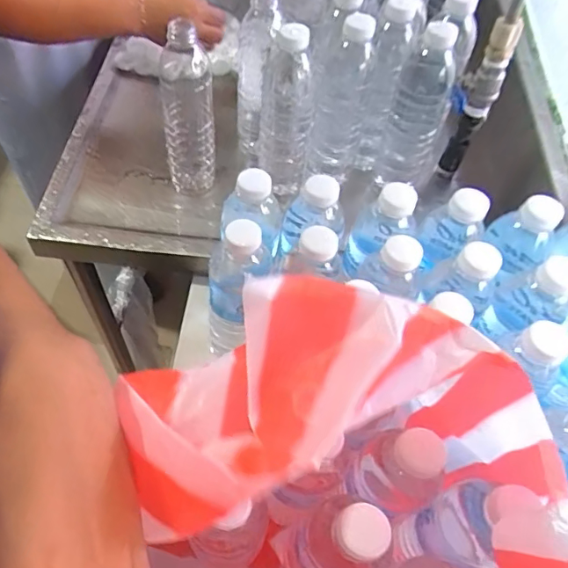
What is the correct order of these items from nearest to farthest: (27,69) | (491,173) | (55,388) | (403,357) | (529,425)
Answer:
(55,388) < (403,357) < (529,425) < (491,173) < (27,69)

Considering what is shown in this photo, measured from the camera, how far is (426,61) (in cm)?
57.2

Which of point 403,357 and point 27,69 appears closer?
point 403,357

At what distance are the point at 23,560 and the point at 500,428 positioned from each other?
0.282m

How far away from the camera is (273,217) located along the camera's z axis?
19.73 inches

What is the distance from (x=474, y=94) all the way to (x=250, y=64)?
0.268 meters

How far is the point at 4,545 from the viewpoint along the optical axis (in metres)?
0.169

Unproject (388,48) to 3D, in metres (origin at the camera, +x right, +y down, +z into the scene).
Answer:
(0.120, -0.277, 0.622)

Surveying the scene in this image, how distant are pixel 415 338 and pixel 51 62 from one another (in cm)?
87.6

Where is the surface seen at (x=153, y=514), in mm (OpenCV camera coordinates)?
(-64, 113, 228)

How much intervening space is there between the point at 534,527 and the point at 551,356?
5.98 inches

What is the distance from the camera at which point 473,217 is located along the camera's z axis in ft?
1.516

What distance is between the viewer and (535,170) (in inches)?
25.90

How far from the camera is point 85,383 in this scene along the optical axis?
209 mm

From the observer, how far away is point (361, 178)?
71.3 cm

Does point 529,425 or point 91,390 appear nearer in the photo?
point 91,390

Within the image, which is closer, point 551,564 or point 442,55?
point 551,564

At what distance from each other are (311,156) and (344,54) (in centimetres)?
12.5

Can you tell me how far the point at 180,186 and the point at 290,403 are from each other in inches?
20.09

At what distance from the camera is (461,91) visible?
59.8 cm

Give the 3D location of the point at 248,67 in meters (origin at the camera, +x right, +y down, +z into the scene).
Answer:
(-0.047, -0.266, 0.625)

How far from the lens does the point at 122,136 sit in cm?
74.8

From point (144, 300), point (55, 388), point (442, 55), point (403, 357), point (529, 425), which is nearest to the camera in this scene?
point (55, 388)
